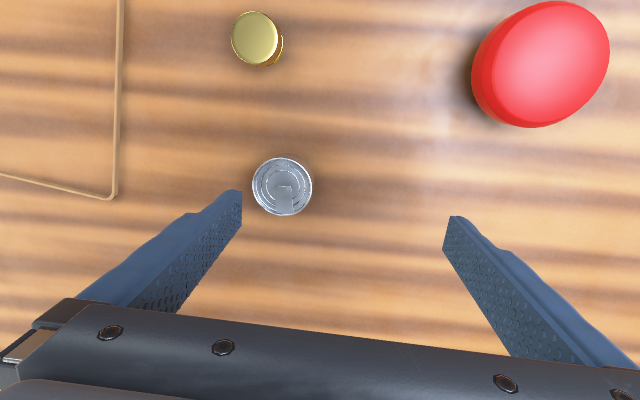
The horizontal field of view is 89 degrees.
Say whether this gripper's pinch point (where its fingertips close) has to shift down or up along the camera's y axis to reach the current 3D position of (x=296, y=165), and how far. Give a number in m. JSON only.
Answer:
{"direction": "up", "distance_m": 0.040}

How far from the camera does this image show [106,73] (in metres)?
0.264

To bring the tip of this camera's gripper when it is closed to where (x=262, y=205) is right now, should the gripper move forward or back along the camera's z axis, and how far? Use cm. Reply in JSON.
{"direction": "forward", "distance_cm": 5.5}

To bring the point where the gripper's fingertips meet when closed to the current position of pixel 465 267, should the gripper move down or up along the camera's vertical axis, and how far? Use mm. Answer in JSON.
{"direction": "down", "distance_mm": 22}

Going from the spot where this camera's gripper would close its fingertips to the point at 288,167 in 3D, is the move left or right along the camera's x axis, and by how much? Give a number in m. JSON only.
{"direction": "left", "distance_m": 0.039}

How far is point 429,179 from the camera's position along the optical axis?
0.886ft

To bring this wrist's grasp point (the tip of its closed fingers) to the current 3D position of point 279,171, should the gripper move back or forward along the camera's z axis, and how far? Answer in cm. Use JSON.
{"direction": "forward", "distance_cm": 4.9}

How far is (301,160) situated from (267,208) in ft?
0.156

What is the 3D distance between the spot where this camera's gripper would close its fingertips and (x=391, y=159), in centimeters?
8.8

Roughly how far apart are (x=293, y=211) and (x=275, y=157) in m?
0.045

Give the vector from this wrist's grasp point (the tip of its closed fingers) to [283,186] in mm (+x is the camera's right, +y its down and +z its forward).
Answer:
(-43, -24, 50)

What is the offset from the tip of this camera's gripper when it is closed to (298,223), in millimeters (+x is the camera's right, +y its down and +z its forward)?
(-34, 8, 83)

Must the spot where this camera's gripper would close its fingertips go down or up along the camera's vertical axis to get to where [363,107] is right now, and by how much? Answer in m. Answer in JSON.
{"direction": "up", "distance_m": 0.086}

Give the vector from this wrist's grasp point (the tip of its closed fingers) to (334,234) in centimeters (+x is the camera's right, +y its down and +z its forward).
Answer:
(-0.2, 1.8, 8.4)

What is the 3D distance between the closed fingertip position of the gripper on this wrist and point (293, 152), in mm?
91

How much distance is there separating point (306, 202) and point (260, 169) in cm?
4.4

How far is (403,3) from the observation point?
0.233 m

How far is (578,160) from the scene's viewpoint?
0.257m

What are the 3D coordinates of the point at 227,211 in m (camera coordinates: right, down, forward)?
(-0.050, 0.006, 0.179)

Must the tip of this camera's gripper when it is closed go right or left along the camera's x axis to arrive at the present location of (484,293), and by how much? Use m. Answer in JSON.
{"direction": "right", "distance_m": 0.060}
